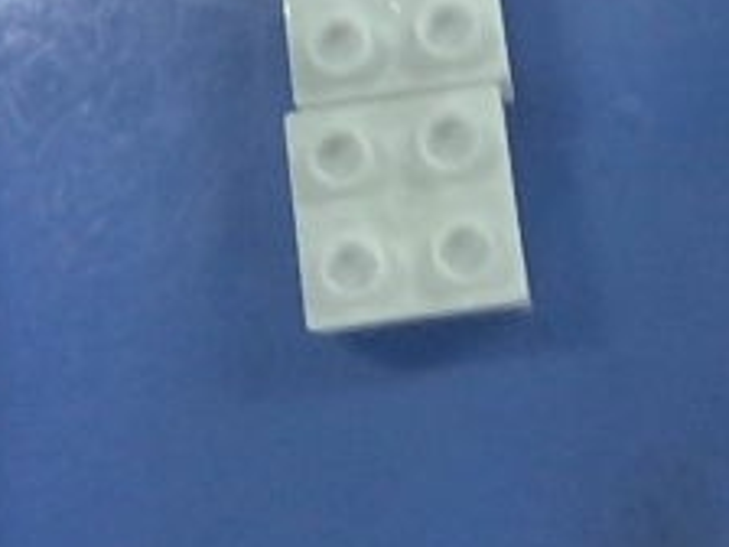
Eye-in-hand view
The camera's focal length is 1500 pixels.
[INFO] required jaw opening for the white block @ x=401, y=180: 3.1 cm
[INFO] the white block @ x=401, y=180 camera range: 21.5 cm
